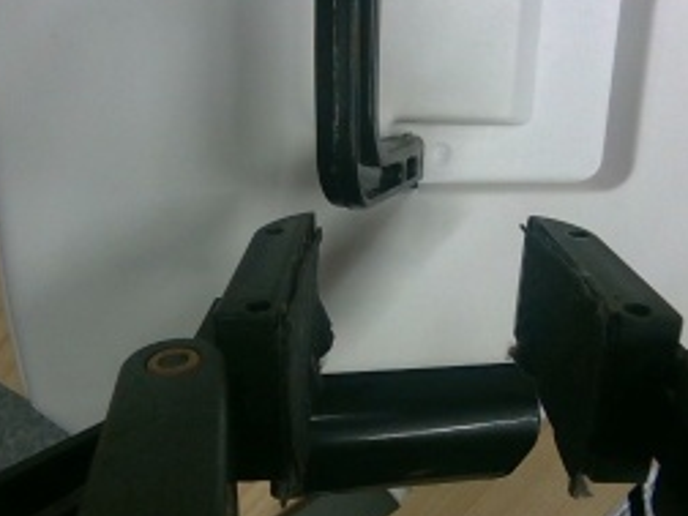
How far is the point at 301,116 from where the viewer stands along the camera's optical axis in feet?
0.448

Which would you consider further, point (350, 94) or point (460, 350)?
point (460, 350)

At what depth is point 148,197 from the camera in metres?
0.138

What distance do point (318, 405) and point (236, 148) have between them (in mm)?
64

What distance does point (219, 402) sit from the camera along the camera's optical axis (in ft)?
0.221

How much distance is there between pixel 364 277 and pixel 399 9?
6.2cm

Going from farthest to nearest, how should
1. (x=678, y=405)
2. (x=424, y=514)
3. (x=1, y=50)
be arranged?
(x=424, y=514), (x=1, y=50), (x=678, y=405)

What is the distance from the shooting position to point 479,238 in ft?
0.477

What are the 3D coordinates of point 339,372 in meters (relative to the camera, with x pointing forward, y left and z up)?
(0.149, 0.001, -0.029)

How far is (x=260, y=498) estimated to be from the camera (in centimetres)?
18.0

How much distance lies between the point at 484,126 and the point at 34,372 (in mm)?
126

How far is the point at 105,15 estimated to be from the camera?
126 mm

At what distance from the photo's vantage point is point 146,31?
0.419ft

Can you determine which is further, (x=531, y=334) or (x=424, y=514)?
(x=424, y=514)

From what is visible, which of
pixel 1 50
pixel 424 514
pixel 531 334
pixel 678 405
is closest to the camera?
pixel 678 405

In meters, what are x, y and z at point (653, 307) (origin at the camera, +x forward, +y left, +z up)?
(0.074, -0.040, -0.006)

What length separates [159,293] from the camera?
5.70 inches

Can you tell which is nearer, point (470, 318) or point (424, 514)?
point (470, 318)

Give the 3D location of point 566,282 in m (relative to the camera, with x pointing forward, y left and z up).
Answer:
(0.086, -0.033, -0.004)

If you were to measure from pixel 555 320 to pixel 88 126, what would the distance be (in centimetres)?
10.6

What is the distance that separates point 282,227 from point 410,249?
4.7 centimetres

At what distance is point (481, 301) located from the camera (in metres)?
0.150

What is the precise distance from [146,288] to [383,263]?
5.8cm
